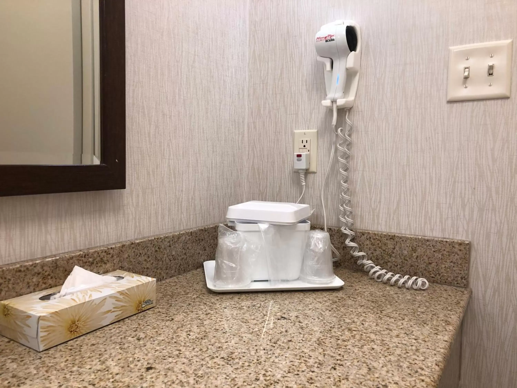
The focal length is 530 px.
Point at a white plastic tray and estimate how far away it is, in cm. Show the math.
Position in the image: (267, 284)
Edges: (204, 278), (341, 286)
Apparent size = √((341 − 204)² + (286 − 278)²) = 137 px
Actual size ≈ 28.4 cm
Distance = focal length × actual size / apparent size = 530 × 28.4 / 137 = 109.9 cm
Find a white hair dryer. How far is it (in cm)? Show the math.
Position in the image: (339, 60)
Edges: (338, 20), (341, 107)
Apparent size = √((341 − 338)² + (107 − 20)²) = 87 px
Actual size ≈ 20.1 cm
Distance = focal length × actual size / apparent size = 530 × 20.1 / 87 = 122.4 cm
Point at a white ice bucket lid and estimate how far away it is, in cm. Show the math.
Position in the image: (268, 213)
Edges: (227, 212), (309, 213)
Apparent size = √((309 − 227)² + (213 − 212)²) = 82 px
Actual size ≈ 17.3 cm
Distance = focal length × actual size / apparent size = 530 × 17.3 / 82 = 111.8 cm
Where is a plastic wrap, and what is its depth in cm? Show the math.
Position in the image: (234, 258)
Edges: (233, 286), (235, 231)
Apparent size = √((235 − 233)² + (286 − 231)²) = 55 px
Actual size ≈ 11.3 cm
Distance = focal length × actual size / apparent size = 530 × 11.3 / 55 = 108.9 cm
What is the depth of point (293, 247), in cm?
110.4
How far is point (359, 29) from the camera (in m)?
1.223
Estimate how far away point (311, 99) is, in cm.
130.1
